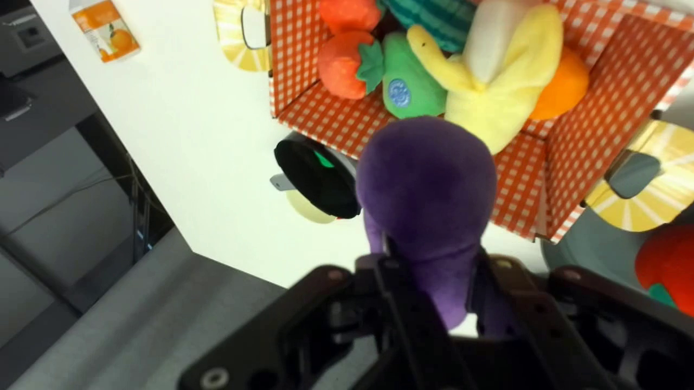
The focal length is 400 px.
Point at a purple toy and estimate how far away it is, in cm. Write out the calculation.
Pixel: (429, 173)
Opposite edges: (359, 202), (482, 233)
Span in pixels = √((482 − 359)² + (233 − 202)²) = 127 px
True span ≈ 4.2 cm
Distance = focal length × true span ÷ span in pixels = 400 × 4.2 ÷ 127 = 13.2 cm
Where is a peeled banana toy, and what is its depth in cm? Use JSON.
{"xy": [488, 102], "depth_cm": 25.0}
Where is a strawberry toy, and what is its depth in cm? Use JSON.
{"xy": [344, 65], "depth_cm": 30.7}
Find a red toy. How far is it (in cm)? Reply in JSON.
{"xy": [670, 266], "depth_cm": 31.3}
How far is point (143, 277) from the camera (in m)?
1.601
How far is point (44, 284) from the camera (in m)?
2.595
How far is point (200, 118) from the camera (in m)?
0.620
